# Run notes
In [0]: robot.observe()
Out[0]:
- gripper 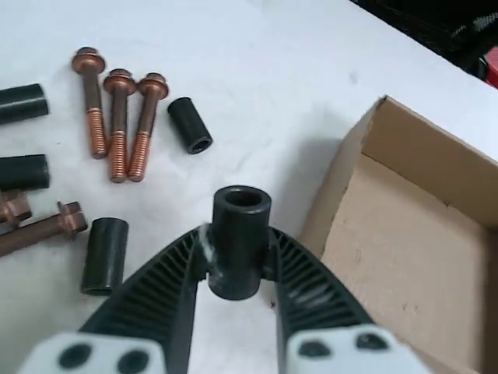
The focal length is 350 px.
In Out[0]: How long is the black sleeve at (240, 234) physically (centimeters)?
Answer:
~4.2 centimetres
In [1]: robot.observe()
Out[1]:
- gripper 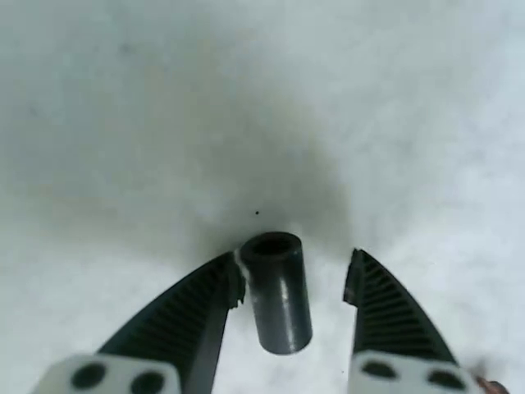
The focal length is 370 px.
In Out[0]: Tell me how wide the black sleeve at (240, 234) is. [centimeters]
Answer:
~2.4 centimetres
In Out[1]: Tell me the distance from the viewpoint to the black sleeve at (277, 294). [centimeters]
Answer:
~12.7 centimetres
